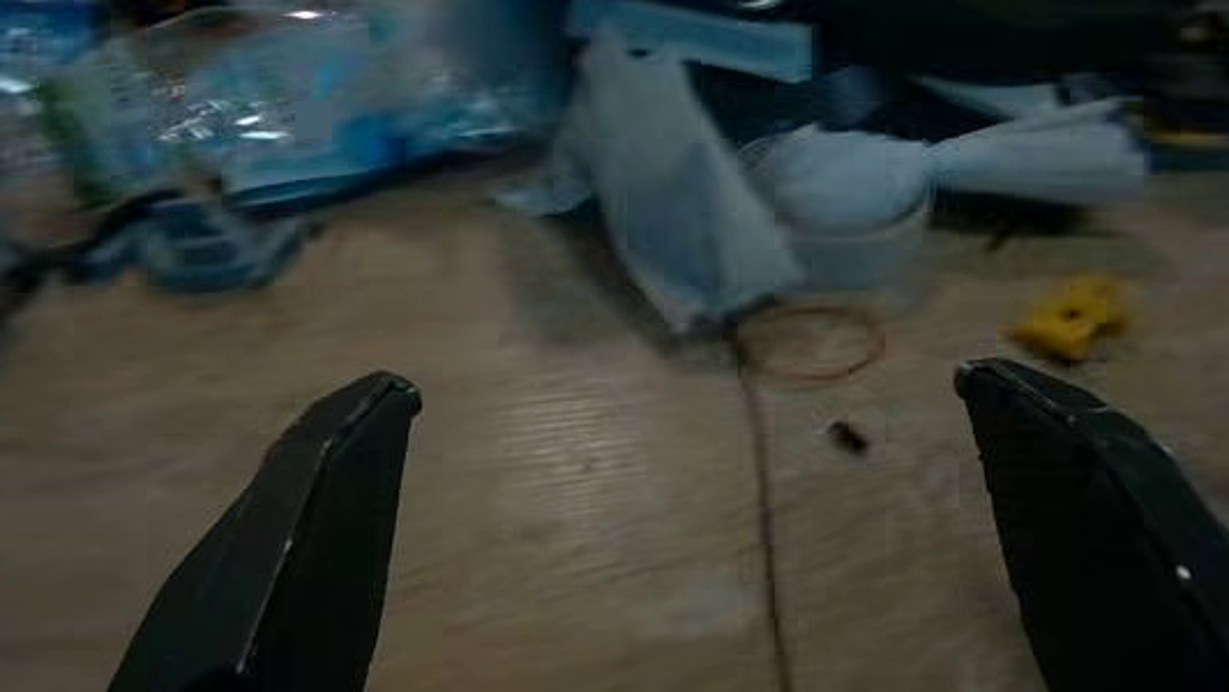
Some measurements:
**need width of the yellow scrap
Roughly is fine. Spell it out.**
two centimetres

**What depth does the camera see the yellow scrap at? Roughly is fine. Spell it out.**
thirty-three centimetres

